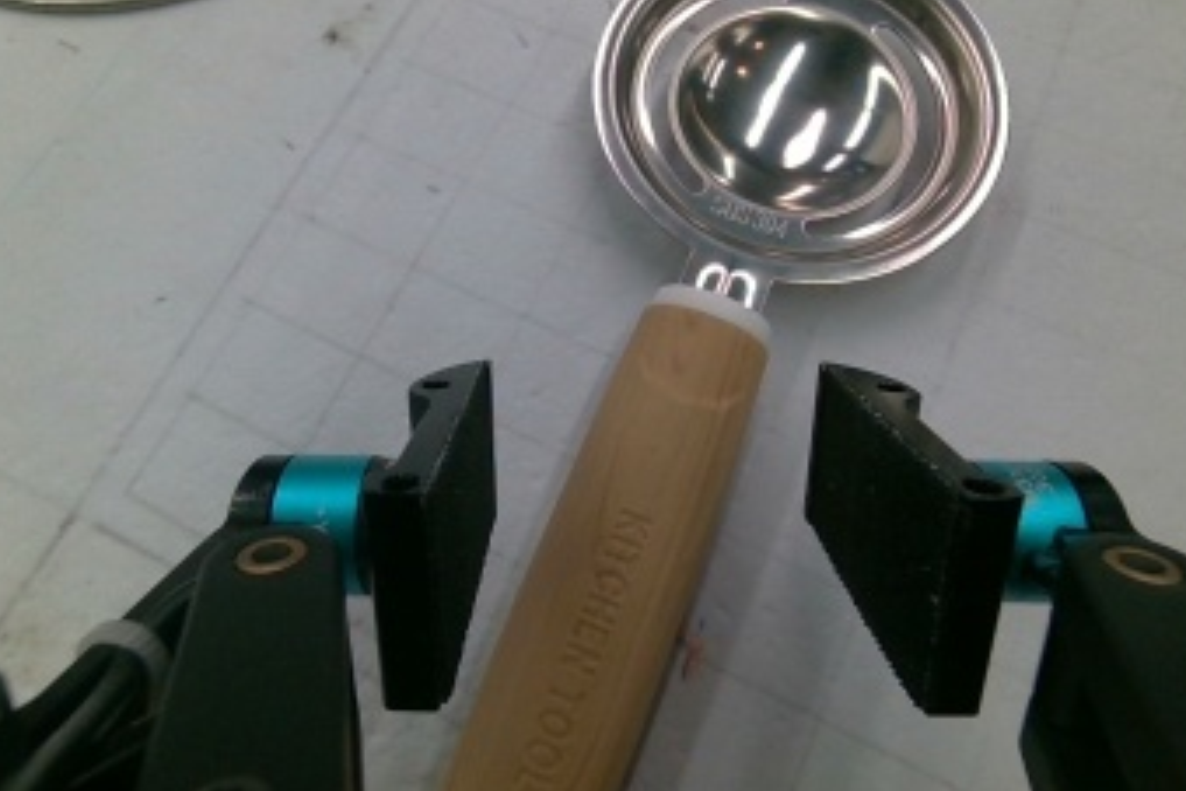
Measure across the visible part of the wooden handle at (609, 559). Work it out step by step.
Physical size ≈ 2.2 cm
Edges: (546, 535), (693, 591)
Size in pixels = √((693 - 546)² + (591 - 535)²) = 157 px
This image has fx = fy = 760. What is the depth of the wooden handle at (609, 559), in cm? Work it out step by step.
Distance = focal length × physical size / size in pixels = 760 × 2.2 / 157 = 10.6 cm
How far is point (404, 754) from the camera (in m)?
0.114
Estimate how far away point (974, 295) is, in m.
0.137
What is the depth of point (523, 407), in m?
0.132
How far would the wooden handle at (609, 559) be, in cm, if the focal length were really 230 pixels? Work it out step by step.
Distance = focal length × physical size / size in pixels = 230 × 2.2 / 157 = 3.2 cm
